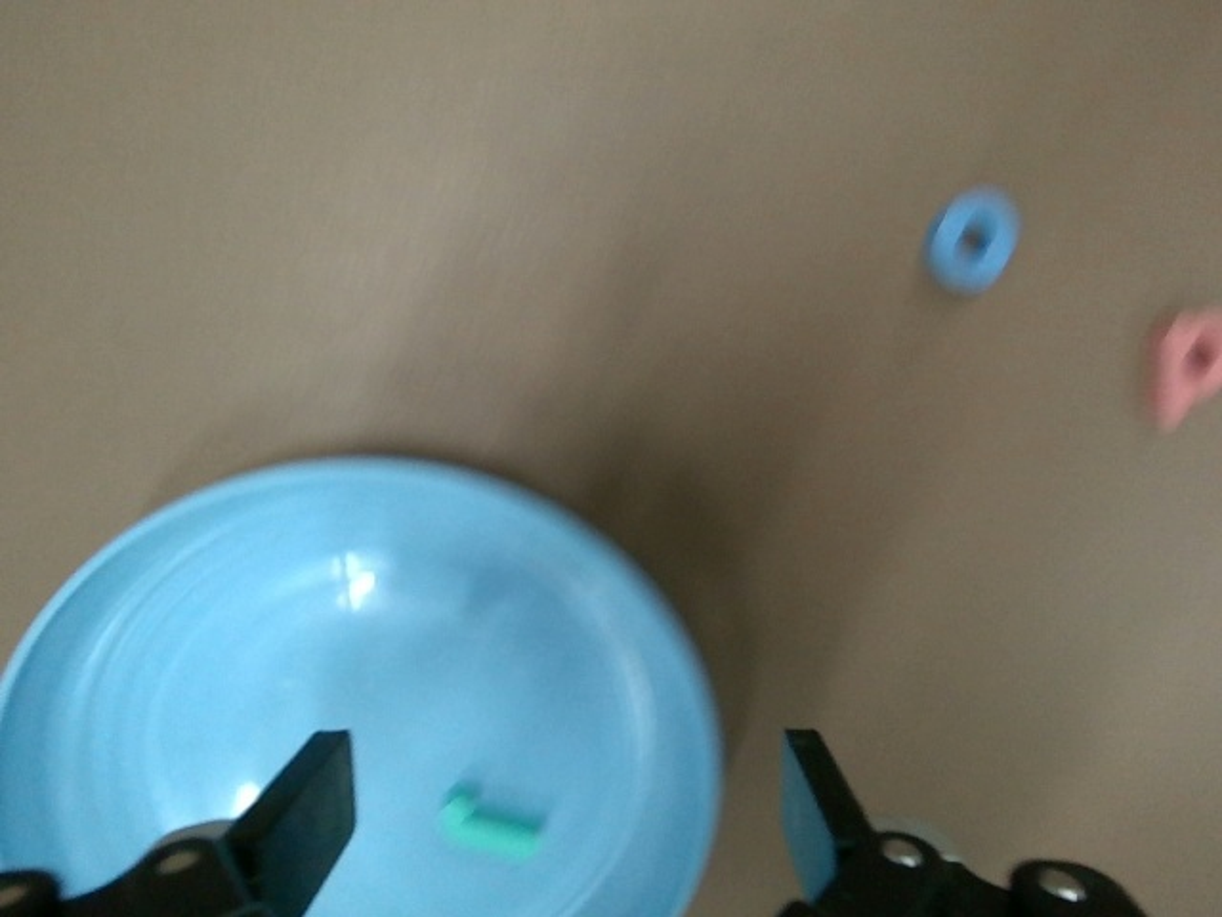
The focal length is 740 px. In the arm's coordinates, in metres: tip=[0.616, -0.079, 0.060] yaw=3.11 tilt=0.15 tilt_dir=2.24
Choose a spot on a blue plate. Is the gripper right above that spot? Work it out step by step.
Blue plate: pixel (417, 606)
Where the gripper would land: (563, 637)
Offset right in the picture ≈ -0.042 m
Offset up in the picture ≈ 0.012 m
Picture right, in the arm's axes = (cos(yaw), sin(yaw)) = (cos(3.11), sin(3.11)) = (-1.000, 0.032)
Picture up, in the arm's axes = (-sin(yaw), cos(yaw)) = (-0.032, -1.000)
Move = offset right · picture right + offset up · picture up = -0.042 · (-1.000, 0.032) + 0.012 · (-0.032, -1.000) = (0.042, -0.013) m
New position = tip + move = (0.616, -0.079) + (0.042, -0.013) = (0.658, -0.092) m
Distance to move = √(0.042² + (-0.013)²) = 0.044 m
Lined up (within 0.02 m)? 0.044 ≥ 0.02, so no
